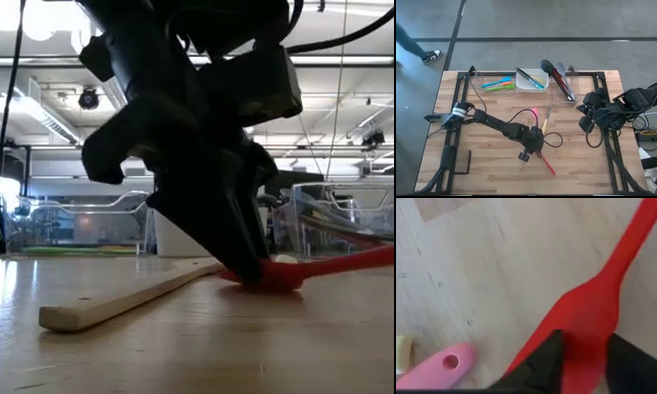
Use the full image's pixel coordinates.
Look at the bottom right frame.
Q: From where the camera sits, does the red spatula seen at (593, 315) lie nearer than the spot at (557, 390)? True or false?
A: False.
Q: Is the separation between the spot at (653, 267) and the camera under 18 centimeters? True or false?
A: True.
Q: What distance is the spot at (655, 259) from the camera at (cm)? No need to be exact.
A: 11 centimeters.
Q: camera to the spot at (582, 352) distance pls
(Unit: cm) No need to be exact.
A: 11 centimeters.
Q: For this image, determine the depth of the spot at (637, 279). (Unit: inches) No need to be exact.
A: 5 inches.
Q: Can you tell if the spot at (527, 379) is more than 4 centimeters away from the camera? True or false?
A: True.
